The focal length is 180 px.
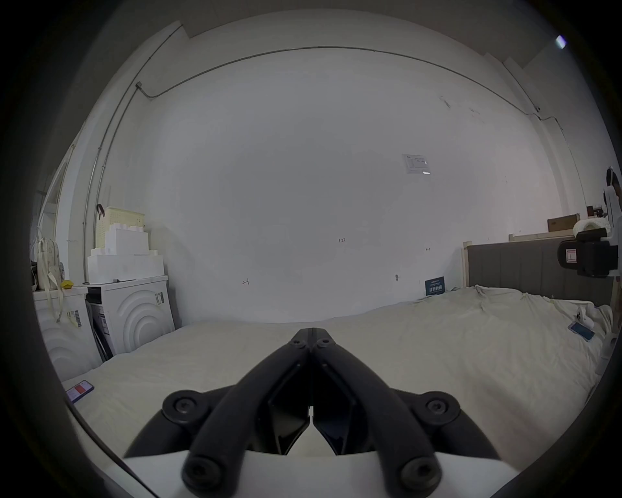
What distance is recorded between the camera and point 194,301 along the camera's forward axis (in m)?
1.143

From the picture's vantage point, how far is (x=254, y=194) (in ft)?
3.805

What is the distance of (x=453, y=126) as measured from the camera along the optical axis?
44.91 inches

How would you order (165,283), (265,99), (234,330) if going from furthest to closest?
1. (265,99)
2. (165,283)
3. (234,330)

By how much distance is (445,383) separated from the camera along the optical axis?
312 millimetres

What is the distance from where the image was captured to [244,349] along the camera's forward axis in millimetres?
689

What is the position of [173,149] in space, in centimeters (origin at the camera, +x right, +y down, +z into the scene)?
(-124.3, -90.2, 118.8)

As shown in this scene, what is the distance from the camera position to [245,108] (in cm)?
118.8

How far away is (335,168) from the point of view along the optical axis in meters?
1.157

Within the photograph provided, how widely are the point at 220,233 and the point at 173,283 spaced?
58.2 cm

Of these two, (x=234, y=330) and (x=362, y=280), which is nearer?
(x=234, y=330)

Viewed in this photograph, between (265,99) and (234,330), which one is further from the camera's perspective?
(265,99)

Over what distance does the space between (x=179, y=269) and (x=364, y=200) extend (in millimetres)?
1421

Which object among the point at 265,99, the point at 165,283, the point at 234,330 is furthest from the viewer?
the point at 265,99

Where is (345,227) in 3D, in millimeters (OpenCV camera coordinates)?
(213, -138, 1142)

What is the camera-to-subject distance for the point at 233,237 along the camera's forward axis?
3.783 ft

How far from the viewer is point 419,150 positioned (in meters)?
1.150

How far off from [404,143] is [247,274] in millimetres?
1507

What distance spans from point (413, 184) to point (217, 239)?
1434 mm

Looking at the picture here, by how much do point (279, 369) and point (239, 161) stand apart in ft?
4.577

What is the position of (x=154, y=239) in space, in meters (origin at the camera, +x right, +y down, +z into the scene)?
(-1.320, -0.083, 1.169)

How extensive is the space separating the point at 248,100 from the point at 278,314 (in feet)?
5.728
